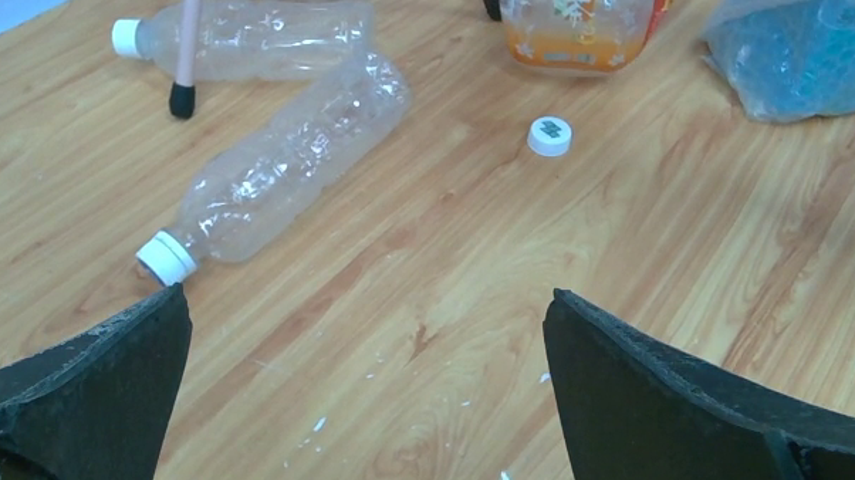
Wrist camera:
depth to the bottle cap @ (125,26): 48.9 cm
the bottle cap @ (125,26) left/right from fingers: Left 19.8 cm
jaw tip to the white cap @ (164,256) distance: 23.4 cm
